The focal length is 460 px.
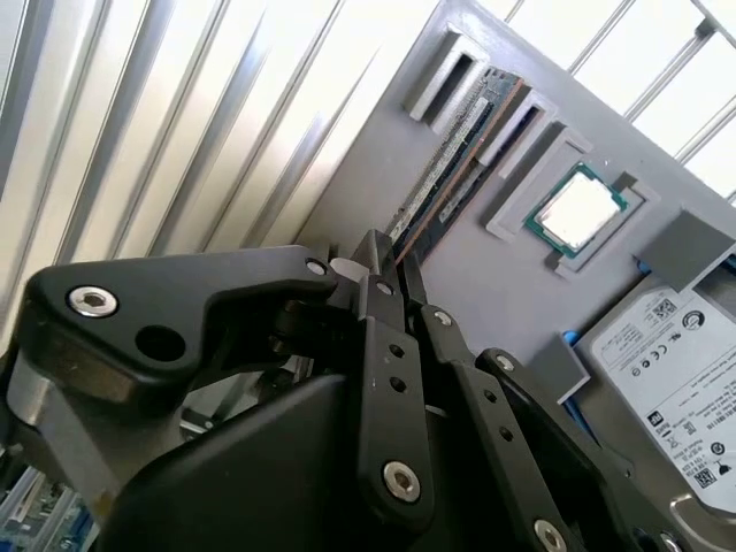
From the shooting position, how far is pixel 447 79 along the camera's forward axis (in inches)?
7.14

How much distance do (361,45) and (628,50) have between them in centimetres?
11.8

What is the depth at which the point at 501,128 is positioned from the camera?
186 mm

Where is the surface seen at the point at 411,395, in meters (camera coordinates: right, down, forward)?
(0.008, 0.022, 0.082)

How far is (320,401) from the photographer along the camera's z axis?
0.259ft

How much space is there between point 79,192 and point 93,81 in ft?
0.183

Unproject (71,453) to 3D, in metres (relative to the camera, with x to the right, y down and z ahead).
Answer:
(-0.040, 0.025, 0.062)

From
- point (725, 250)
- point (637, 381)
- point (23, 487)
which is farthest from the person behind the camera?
point (23, 487)

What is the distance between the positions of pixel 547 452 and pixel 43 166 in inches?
9.71

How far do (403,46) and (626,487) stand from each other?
17.7 cm

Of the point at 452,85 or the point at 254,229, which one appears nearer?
the point at 452,85

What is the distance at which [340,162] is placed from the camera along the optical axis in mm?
217

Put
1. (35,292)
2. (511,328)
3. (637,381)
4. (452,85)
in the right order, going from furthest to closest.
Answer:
(511,328) → (637,381) → (452,85) → (35,292)

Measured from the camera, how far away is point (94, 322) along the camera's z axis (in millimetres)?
63

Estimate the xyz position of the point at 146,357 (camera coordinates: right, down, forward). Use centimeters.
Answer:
(-3.1, 1.1, 6.3)

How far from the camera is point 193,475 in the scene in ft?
0.185

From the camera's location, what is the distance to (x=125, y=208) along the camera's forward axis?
0.228 meters

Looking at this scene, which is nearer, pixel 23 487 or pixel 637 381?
pixel 637 381

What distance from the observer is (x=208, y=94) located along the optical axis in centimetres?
20.2

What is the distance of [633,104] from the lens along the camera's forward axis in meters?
0.210

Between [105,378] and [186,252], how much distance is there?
19.2 centimetres

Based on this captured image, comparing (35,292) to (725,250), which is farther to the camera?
(725,250)

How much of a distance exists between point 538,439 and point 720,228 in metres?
0.209
